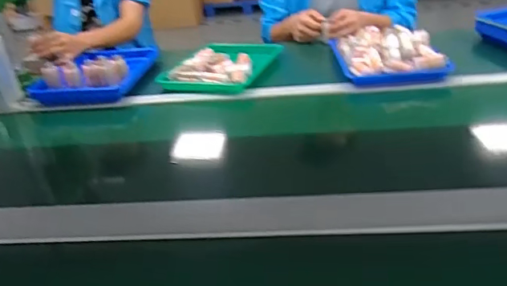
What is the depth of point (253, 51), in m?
1.226
